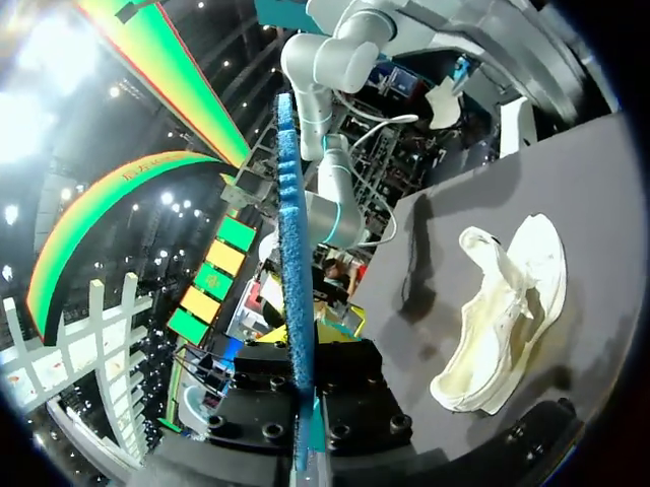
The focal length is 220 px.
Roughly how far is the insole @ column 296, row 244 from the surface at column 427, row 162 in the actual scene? 3.3 m.
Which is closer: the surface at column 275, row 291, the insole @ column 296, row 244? The insole @ column 296, row 244.
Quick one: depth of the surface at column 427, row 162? 2.7 m.
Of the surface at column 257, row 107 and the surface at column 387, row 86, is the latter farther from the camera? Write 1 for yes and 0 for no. 0
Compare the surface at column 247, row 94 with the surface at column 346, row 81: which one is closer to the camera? The surface at column 346, row 81.
